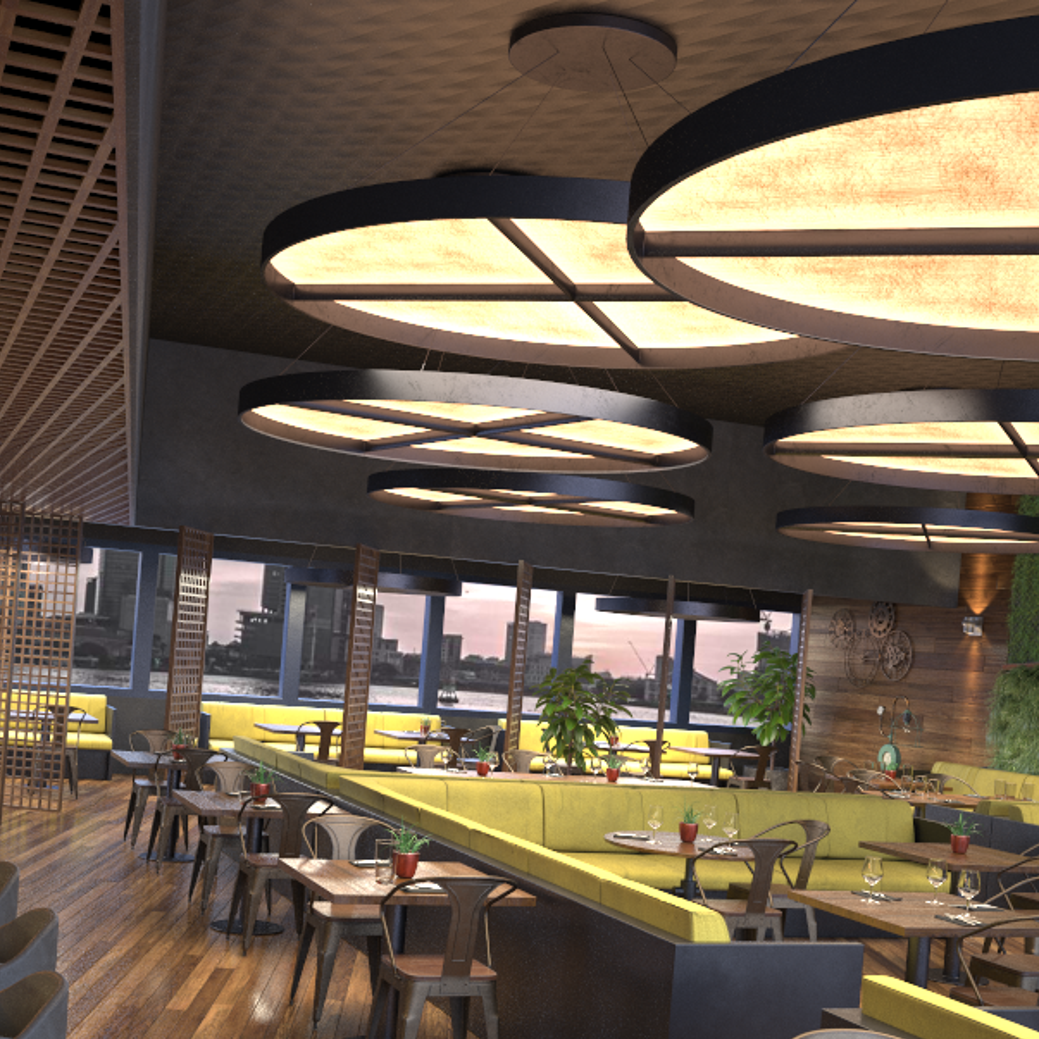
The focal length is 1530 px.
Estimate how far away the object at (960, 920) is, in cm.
668.8
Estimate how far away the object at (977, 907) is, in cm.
709.9
